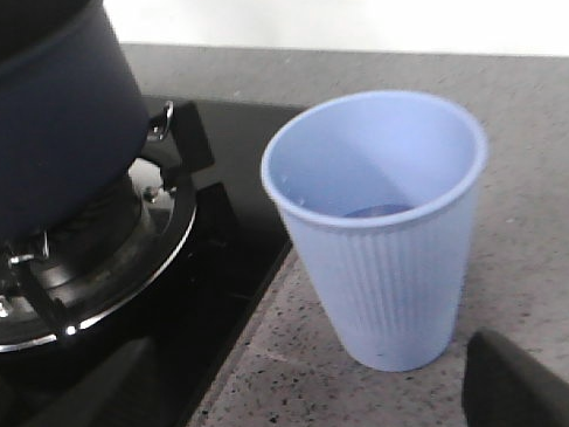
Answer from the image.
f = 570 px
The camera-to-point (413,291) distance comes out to 210mm.
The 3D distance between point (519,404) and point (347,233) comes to 103mm.
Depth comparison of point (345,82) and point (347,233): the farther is point (345,82).
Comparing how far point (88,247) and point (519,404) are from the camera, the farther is point (88,247).
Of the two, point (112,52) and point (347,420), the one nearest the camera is point (347,420).
